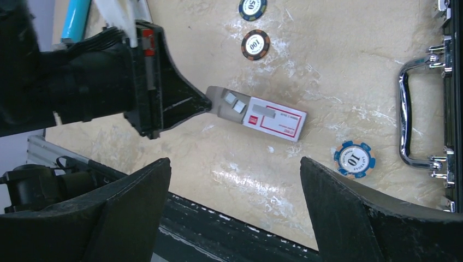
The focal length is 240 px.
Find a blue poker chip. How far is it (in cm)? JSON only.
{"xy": [354, 155], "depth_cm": 24.7}
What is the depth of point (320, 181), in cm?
12.0
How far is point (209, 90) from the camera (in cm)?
29.9
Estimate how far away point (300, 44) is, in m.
0.287
